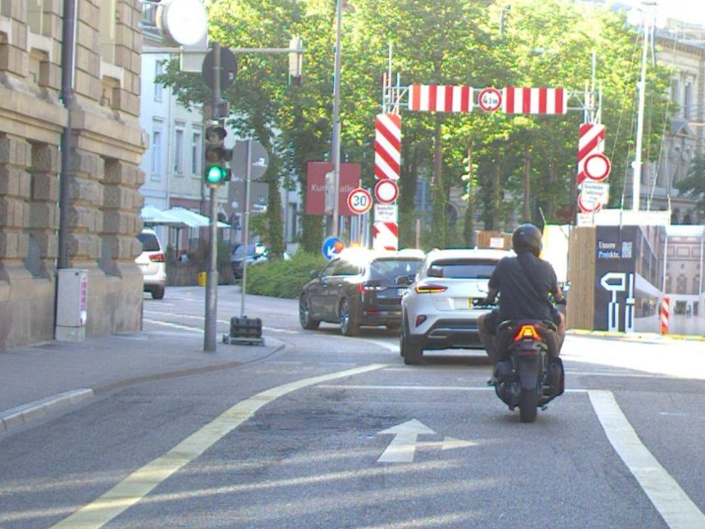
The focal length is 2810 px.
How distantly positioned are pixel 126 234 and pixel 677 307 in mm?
11266

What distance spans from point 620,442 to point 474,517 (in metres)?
6.39

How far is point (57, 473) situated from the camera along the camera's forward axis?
1867cm

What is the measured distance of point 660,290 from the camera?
50.8 meters

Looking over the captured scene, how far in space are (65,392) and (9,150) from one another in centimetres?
689

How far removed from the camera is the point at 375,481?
18.3m

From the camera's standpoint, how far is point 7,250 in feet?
110

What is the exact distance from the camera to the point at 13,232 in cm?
3532

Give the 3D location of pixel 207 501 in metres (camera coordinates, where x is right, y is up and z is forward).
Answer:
(-0.87, -1.41, 16.90)

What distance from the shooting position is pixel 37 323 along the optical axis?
1390 inches

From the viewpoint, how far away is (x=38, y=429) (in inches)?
915

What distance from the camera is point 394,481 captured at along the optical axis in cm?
1827

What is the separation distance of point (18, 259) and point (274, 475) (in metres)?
16.6

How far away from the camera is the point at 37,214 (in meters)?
35.5

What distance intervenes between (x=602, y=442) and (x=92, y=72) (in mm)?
18831

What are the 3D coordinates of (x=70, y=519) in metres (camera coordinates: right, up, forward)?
(-1.58, -1.42, 15.75)

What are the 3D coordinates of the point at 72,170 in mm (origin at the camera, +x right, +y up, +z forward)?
(-3819, 1269, 38567)
